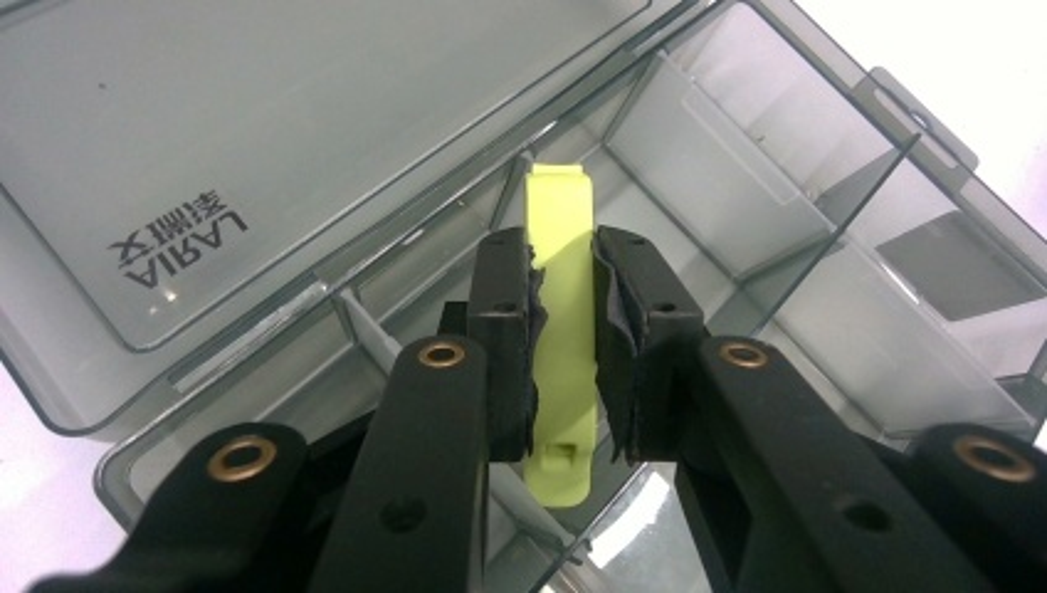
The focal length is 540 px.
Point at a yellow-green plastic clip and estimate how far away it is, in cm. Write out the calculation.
Position in the image: (559, 235)
Opposite edges: (558, 507), (561, 166)
Size in pixels = sqrt((561 - 558)^2 + (507 - 166)^2) = 341 px
True size ≈ 6.1 cm
Distance from the camera = focal length * true size / size in pixels = 540 * 6.1 / 341 = 9.7 cm
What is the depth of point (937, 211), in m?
0.157
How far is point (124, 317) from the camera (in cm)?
11.1
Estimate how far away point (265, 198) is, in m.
0.139
